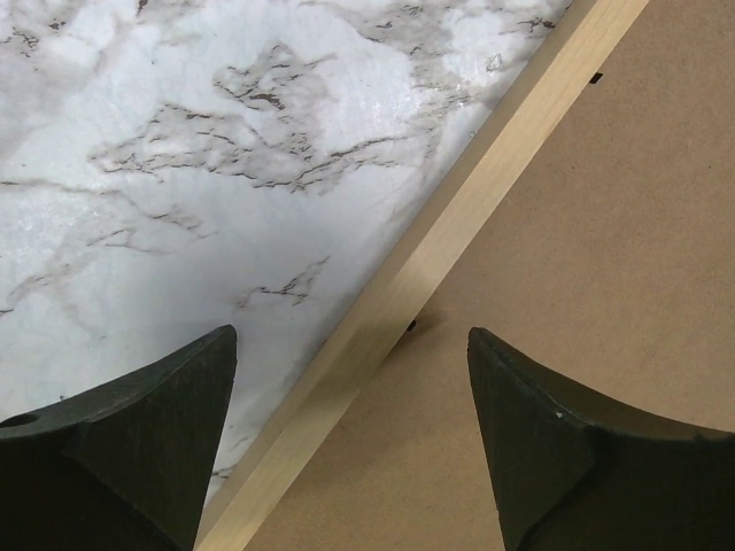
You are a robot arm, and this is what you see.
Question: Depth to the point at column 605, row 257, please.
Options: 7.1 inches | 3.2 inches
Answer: 7.1 inches

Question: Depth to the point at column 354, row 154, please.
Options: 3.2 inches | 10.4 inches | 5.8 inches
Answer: 5.8 inches

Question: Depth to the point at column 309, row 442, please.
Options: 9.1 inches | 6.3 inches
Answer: 6.3 inches

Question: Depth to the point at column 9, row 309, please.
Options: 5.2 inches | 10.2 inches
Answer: 5.2 inches

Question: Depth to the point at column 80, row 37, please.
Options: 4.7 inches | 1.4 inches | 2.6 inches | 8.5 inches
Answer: 4.7 inches

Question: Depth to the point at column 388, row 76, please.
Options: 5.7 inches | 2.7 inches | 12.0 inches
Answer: 5.7 inches

